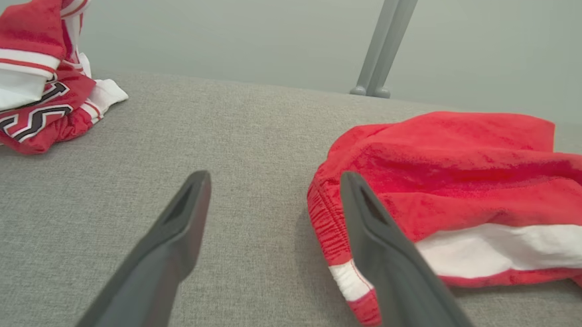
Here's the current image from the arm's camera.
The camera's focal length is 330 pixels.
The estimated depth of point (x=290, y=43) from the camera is 0.672 m.
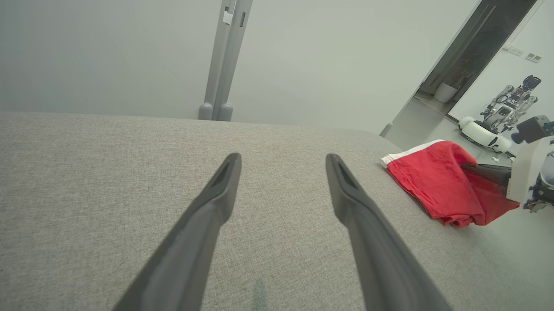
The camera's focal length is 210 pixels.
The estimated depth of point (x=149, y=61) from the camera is 0.470 m.
